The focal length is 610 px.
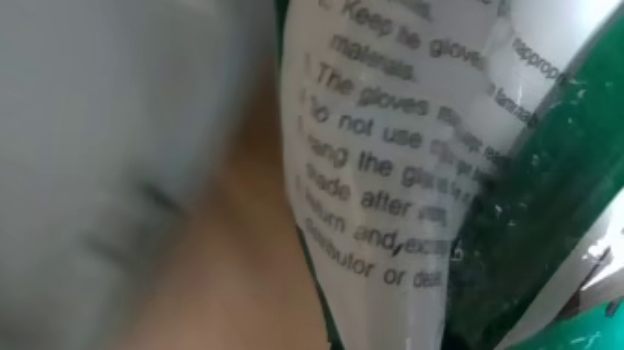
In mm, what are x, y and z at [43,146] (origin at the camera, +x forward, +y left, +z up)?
(419, 171, 19)

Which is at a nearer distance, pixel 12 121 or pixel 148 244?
pixel 12 121

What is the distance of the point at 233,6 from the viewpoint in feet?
1.596

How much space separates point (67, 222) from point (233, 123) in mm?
140

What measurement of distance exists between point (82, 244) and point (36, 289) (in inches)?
1.46

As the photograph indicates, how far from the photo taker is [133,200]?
1.417 ft

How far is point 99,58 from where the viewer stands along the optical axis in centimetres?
44.0

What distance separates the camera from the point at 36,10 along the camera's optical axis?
44.1 centimetres

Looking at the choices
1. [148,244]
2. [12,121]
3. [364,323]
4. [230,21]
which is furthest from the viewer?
[230,21]

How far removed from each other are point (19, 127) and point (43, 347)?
141 millimetres

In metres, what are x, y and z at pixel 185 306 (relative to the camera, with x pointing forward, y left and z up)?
(0.443, 0.086, -0.092)

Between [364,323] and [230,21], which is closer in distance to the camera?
[364,323]

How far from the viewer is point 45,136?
1.377 ft

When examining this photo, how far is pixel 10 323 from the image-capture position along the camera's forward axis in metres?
0.401

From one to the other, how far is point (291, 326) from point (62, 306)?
0.151 m

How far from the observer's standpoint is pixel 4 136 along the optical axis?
1.361ft

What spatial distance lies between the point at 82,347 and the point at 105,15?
0.744 ft

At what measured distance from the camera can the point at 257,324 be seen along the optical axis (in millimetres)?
447

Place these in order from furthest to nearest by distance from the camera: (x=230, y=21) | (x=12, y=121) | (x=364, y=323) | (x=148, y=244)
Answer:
1. (x=230, y=21)
2. (x=148, y=244)
3. (x=12, y=121)
4. (x=364, y=323)

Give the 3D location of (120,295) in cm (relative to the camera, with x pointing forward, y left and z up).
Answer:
(43.1, 12.7, -8.0)

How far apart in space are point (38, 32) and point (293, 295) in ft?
0.835

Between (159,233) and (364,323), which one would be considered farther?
(159,233)

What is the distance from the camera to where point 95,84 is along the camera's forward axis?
43.5 cm
